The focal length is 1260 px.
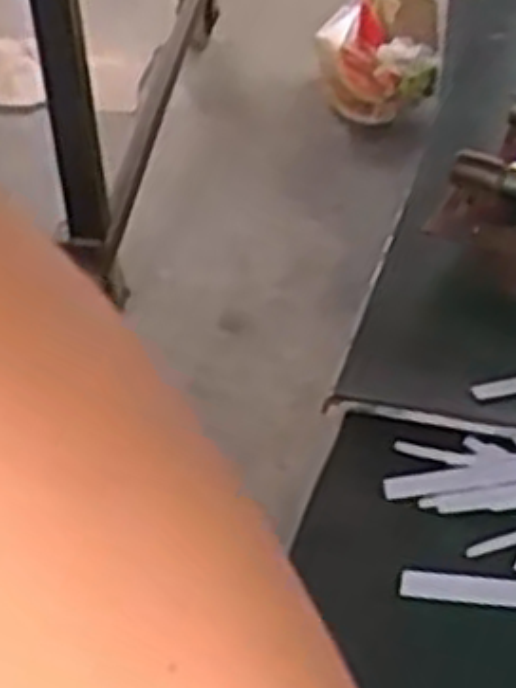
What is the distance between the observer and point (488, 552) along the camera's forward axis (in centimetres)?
63.3

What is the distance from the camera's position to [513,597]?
1.998 feet

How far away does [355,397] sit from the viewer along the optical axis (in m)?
0.715

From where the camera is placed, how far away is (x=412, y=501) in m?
0.663

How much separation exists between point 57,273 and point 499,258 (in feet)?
1.981

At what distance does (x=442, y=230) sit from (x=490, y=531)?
0.791ft

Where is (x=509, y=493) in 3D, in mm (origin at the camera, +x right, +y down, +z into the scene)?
(133, 79, 657)

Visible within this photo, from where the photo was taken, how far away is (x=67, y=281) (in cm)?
21.1

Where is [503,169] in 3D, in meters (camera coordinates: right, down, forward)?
(0.154, -0.109, 0.801)

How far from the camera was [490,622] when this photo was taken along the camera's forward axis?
597 millimetres

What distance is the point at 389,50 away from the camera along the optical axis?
252.0cm

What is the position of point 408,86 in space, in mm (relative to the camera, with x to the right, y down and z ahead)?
(292, -493, 2483)

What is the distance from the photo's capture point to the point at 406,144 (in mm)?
2362

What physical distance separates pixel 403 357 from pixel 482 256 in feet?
0.318

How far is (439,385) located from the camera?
71.4 centimetres
